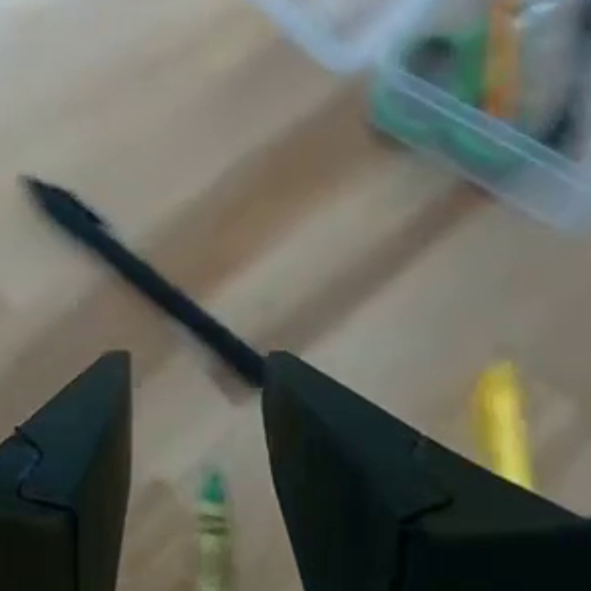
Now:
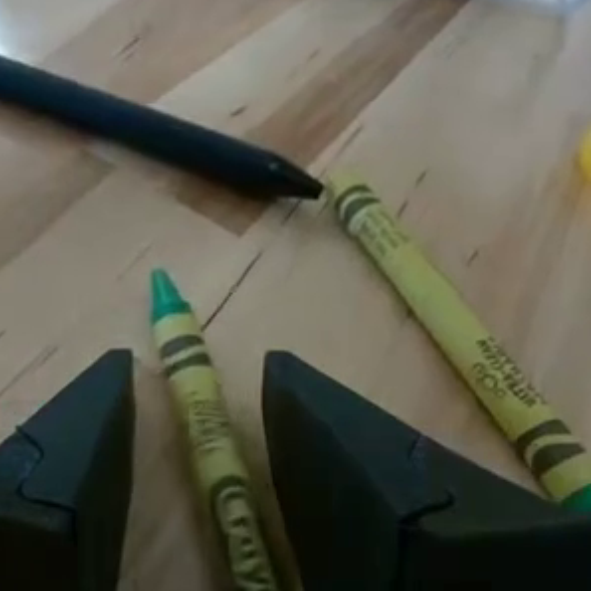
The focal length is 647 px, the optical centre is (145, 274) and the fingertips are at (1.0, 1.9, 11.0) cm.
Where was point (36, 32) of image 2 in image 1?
[153, 205]
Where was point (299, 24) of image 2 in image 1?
[354, 210]
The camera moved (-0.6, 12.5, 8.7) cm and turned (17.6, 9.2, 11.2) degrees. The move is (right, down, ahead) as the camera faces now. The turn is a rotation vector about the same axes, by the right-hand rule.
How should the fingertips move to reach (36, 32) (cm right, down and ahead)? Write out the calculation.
In image 1: (153, 205)
Lens distortion: small
Corrected for the turn = (153, 205) rotated by (-17.6, -9.2, -11.2) degrees = (53, 416)
Disparity in y = 416 - 32 = 384 px
Pixels from centre = 416 - 274 = 142 px
Depth = (focal length * move down - pixels from centre * move ahead) / disparity = (647 * 12.5 - 142 * 8.7) / 384 = (8087.5 - 1235.4) / 384 = 6852.1 / 384 = 17.8 cm
Right of the camera = (x - centre x) * depth / focal length = (36 - 145) * 17.8 / 647 = -3.0 cm
Down from the camera = (y - centre y) * depth / focal length = (32 - 274) * 17.8 / 647 = -6.7 cm
From the fingertips = (right, down, depth) - fingertips = (-3.0, -6.7, 17.8) - (1.0, 1.9, 11.0) = (-4.0, -8.6, 6.8) cm
Between the fingers? no
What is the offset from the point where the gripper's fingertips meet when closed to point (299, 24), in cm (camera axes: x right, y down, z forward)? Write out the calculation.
In image 1: (354, 210)
Lens distortion: small
Corrected for the turn = (354, 210) rotated by (-17.6, -9.2, -11.2) degrees = (249, 380)
Disparity in y = 380 - 24 = 356 px
Pixels from centre = 380 - 274 = 106 px
Depth = (focal length * move down - pixels from centre * move ahead) / disparity = (647 * 12.5 - 106 * 8.7) / 356 = (8087.5 - 922.2) / 356 = 7165.3 / 356 = 20.1 cm
Right of the camera = (x - centre x) * depth / focal length = (299 - 145) * 20.1 / 647 = 4.8 cm
Down from the camera = (y - centre y) * depth / focal length = (24 - 274) * 20.1 / 647 = -7.8 cm
From the fingertips = (right, down, depth) - fingertips = (4.8, -7.8, 20.1) - (1.0, 1.9, 11.0) = (3.8, -9.7, 9.1) cm
Between the fingers? no
